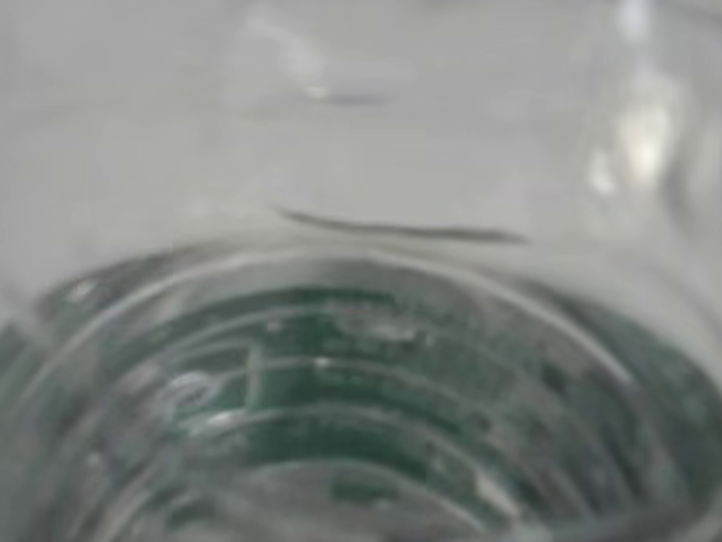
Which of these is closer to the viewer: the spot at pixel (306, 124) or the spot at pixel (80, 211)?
the spot at pixel (80, 211)

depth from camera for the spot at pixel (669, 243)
approx. 321 mm

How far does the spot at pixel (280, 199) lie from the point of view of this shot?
approx. 316 mm

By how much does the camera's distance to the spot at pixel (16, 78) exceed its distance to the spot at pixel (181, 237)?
approx. 86 mm

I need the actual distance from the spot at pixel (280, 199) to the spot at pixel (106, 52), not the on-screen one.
approx. 135 mm

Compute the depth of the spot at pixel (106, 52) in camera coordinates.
approx. 401 mm

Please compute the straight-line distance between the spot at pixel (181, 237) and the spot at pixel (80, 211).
approx. 35 mm

